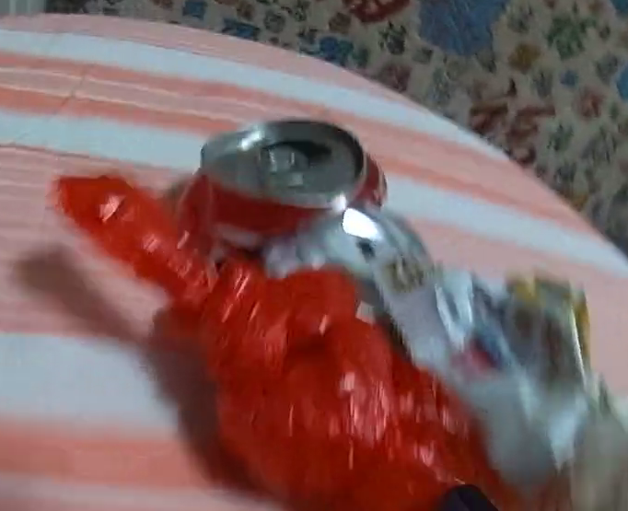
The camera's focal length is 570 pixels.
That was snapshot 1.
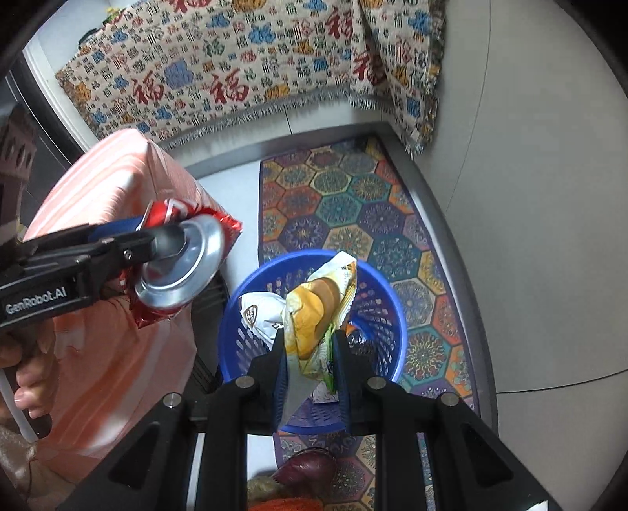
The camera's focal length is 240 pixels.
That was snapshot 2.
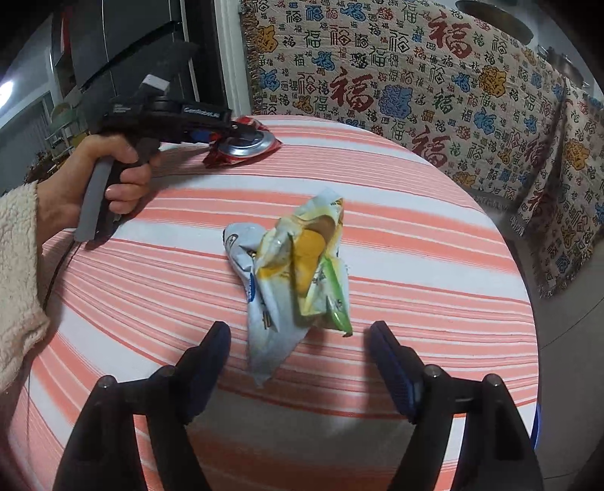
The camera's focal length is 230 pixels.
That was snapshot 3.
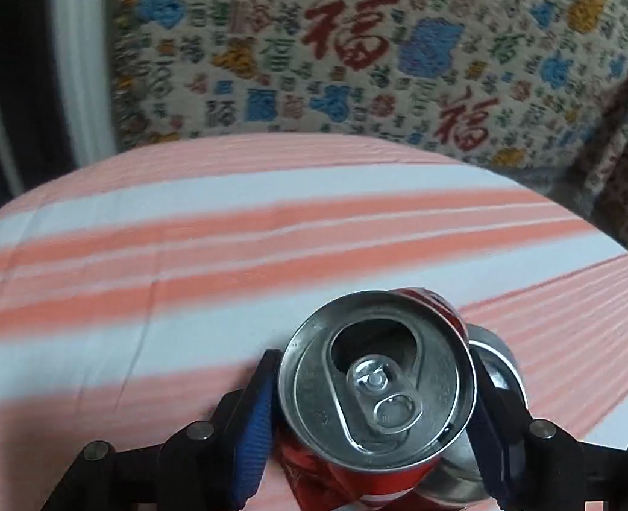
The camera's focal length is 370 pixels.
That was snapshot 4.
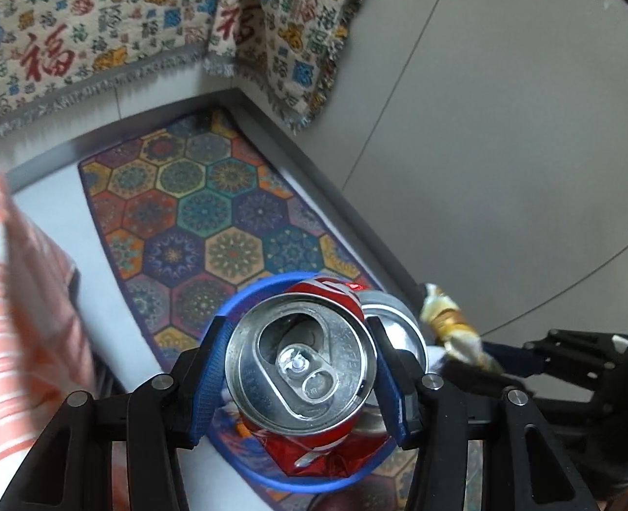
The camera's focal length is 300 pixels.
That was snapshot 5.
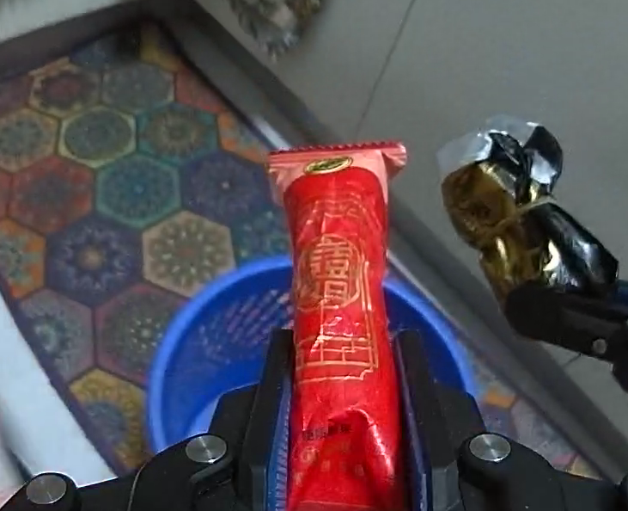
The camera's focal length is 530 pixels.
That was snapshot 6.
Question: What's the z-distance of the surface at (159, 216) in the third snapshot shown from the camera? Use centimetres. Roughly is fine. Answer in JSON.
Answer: {"answer_cm": 20}

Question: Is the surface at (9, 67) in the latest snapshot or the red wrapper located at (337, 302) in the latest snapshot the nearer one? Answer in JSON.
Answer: {"answer": "red wrapper located at (337, 302) in the latest snapshot"}

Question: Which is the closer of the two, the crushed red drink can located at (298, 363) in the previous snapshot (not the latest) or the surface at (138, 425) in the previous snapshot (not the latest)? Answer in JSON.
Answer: {"answer": "surface at (138, 425) in the previous snapshot (not the latest)"}

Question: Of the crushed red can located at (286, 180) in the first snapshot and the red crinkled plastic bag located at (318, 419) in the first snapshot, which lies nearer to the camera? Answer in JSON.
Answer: {"answer": "red crinkled plastic bag"}

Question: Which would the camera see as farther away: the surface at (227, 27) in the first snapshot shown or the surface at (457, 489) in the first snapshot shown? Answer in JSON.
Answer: {"answer": "surface at (227, 27) in the first snapshot shown"}

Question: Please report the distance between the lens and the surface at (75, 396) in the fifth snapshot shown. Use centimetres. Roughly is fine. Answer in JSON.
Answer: {"answer_cm": 6}

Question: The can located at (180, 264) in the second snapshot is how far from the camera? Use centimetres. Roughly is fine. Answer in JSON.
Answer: {"answer_cm": 12}

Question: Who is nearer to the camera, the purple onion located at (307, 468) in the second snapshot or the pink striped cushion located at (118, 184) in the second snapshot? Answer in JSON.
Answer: {"answer": "pink striped cushion"}

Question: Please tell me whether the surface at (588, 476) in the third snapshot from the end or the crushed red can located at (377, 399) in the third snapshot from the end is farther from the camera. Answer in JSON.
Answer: {"answer": "crushed red can located at (377, 399) in the third snapshot from the end"}

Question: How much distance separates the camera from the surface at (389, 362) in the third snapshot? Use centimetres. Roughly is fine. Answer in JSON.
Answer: {"answer_cm": 9}

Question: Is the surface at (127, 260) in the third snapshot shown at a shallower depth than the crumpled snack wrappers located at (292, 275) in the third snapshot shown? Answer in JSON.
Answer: {"answer": false}

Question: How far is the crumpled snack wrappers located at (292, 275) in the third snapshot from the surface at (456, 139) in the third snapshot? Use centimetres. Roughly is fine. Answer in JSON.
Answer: {"answer_cm": 69}

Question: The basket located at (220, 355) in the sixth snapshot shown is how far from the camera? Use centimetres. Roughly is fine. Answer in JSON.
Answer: {"answer_cm": 51}

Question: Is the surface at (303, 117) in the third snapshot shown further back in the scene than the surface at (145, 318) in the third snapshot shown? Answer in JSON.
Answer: {"answer": true}

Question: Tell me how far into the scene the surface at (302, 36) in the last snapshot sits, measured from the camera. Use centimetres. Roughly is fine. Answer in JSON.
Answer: {"answer_cm": 69}

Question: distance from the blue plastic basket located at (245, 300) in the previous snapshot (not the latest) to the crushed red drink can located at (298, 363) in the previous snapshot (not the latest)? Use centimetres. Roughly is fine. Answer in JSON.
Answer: {"answer_cm": 24}

